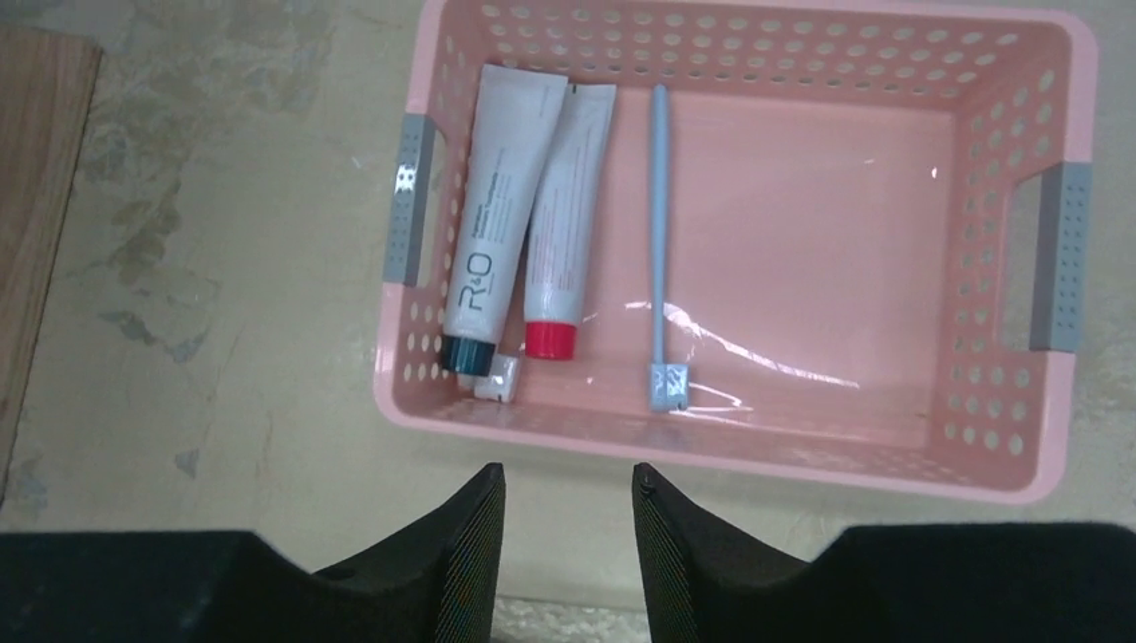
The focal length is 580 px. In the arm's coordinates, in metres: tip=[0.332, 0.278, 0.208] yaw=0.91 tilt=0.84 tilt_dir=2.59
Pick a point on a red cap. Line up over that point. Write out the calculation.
Red cap: pixel (549, 338)
Going straight down, the gripper lands at: (601, 435)
Error right in the picture ~ -0.029 m
Error up in the picture ~ 0.047 m
Picture right, in the arm's axes = (cos(yaw), sin(yaw)) = (cos(0.91), sin(0.91)) = (0.614, 0.790)
Picture up, in the arm's axes = (-sin(yaw), cos(yaw)) = (-0.790, 0.614)
Move = error right * picture right + error up * picture up = -0.029 * (0.614, 0.790) + 0.047 * (-0.790, 0.614) = (-0.055, 0.006) m
New position = tip + move = (0.332, 0.278) + (-0.055, 0.006) = (0.277, 0.284) m
Length of the move = sqrt((-0.055)**2 + 0.006**2) = 0.055 m
Lined up before moving (within 0.02 m)? 0.055 >= 0.02, so no
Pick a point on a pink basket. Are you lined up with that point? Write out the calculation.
Pink basket: pixel (870, 117)
Going straight down, the gripper lands at: (601, 435)
Error right in the picture ~ 0.151 m
Error up in the picture ~ 0.173 m
Picture right, in the arm's axes = (cos(yaw), sin(yaw)) = (cos(0.91), sin(0.91)) = (0.614, 0.790)
Picture up, in the arm's axes = (-sin(yaw), cos(yaw)) = (-0.790, 0.614)
Move = error right * picture right + error up * picture up = 0.151 * (0.614, 0.790) + 0.173 * (-0.790, 0.614) = (-0.044, 0.226) m
New position = tip + move = (0.332, 0.278) + (-0.044, 0.226) = (0.288, 0.504) m
Length of the move = sqrt((-0.044)**2 + 0.226**2) = 0.230 m
Lined up (within 0.02 m)? 0.230 >= 0.02, so no
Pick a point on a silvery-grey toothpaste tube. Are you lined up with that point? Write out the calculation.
Silvery-grey toothpaste tube: pixel (519, 94)
Going straight down, the gripper lands at: (601, 435)
Error right in the picture ~ -0.046 m
Error up in the picture ~ 0.181 m
Picture right, in the arm's axes = (cos(yaw), sin(yaw)) = (cos(0.91), sin(0.91)) = (0.614, 0.790)
Picture up, in the arm's axes = (-sin(yaw), cos(yaw)) = (-0.790, 0.614)
Move = error right * picture right + error up * picture up = -0.046 * (0.614, 0.790) + 0.181 * (-0.790, 0.614) = (-0.171, 0.075) m
New position = tip + move = (0.332, 0.278) + (-0.171, 0.075) = (0.161, 0.353) m
Length of the move = sqrt((-0.171)**2 + 0.075**2) = 0.187 m
Lined up (within 0.02 m)? 0.187 >= 0.02, so no
